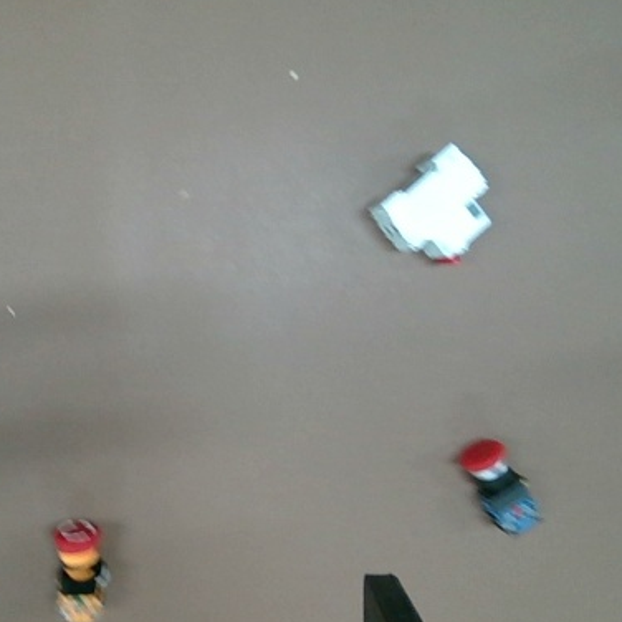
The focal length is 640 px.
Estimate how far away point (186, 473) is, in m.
0.541
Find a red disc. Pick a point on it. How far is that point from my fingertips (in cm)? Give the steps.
Where the fingertips would meet: at (175, 588), depth ≈ 16.4 cm
Red disc: at (483, 452), depth ≈ 53.9 cm
Forward = object depth - fingertip depth = 53.9 - 16.4 = 37.5 cm
Right of the fingertips ≈ 23.6 cm
Down from the fingertips ≈ 2.3 cm
Straight-line distance = sqrt(forward^2 + right^2 + down^2) = sqrt(37.5^2 + 23.6^2 + 2.3^2) = 44.4 cm
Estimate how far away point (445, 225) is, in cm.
49.5
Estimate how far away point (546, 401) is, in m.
0.557
